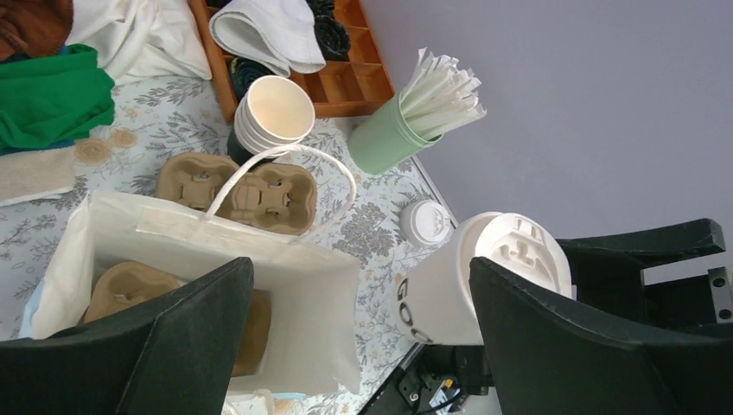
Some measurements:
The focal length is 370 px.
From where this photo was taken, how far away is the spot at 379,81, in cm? approximately 76.5 centimetres
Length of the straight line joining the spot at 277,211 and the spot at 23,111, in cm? approximately 30.9 centimetres
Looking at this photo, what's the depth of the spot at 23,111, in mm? approximately 377 millimetres
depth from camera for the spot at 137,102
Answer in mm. approximately 520 millimetres
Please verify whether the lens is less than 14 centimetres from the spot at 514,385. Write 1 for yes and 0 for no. 1
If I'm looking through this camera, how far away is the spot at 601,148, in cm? approximately 64.0 centimetres
